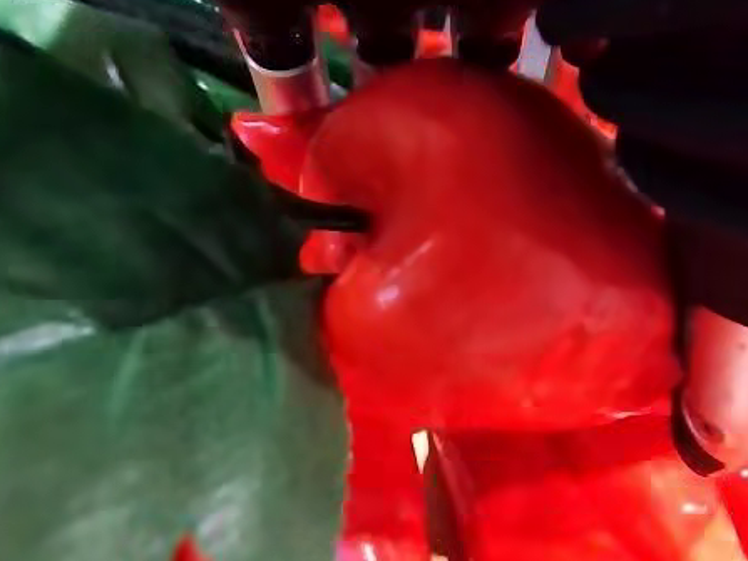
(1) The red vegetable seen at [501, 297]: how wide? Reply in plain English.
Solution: About 5 cm across.
